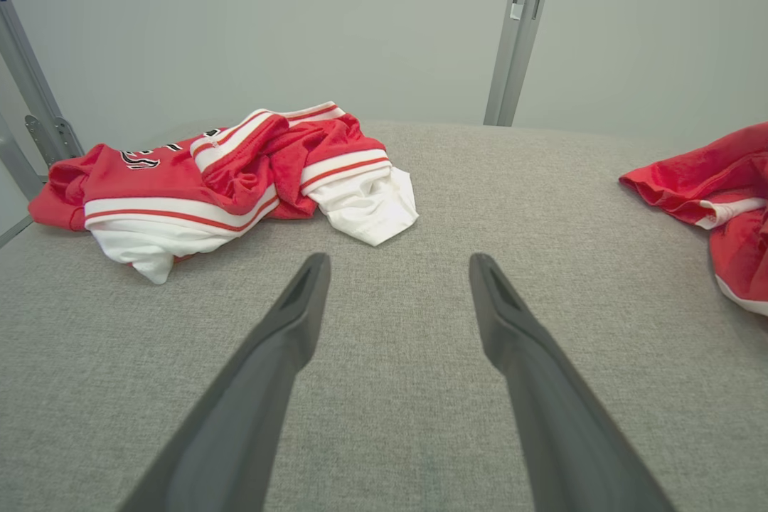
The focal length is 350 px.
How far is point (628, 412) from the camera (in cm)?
17.6
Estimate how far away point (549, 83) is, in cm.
74.1
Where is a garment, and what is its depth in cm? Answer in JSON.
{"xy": [166, 201], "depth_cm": 22.1}
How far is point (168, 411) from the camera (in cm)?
16.8
